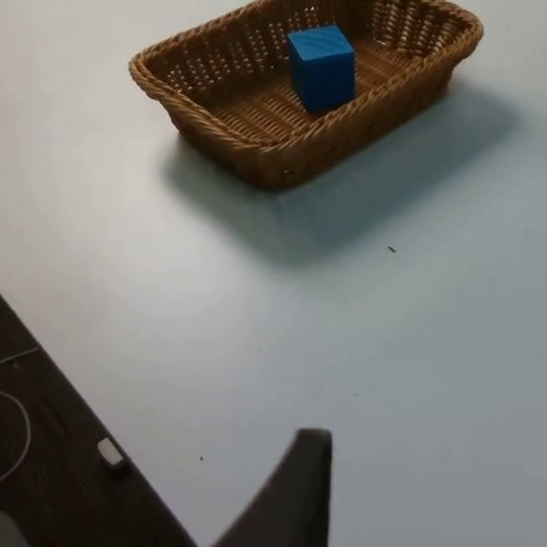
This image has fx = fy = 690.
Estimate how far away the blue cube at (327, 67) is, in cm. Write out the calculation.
Physical span ≈ 5.7 cm
Endpoints: (292, 71), (353, 65)
Span in the image = sqrt((353 - 292)^2 + (71 - 65)^2) = 61 px
Depth = focal length * physical span / span in the image = 690 * 5.7 / 61 = 64.5 cm
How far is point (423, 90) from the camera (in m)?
0.646
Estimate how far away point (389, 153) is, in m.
0.634
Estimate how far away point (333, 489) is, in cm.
41.3
